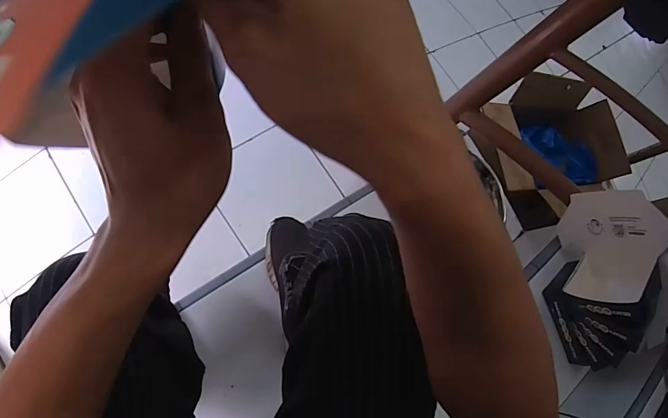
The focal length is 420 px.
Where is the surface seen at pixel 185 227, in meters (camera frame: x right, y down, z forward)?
(-0.074, 0.009, 0.201)

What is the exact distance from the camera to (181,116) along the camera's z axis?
0.176 metres

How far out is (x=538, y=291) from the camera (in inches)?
29.55

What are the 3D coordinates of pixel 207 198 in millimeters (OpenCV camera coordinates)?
(-62, -6, 201)

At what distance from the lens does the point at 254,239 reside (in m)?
1.052

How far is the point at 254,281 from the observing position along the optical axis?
0.791 metres

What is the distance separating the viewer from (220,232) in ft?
3.278

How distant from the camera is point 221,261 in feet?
2.940

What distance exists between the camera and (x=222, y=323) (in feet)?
2.422

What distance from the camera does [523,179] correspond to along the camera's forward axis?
106.0 cm

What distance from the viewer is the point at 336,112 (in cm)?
13.9
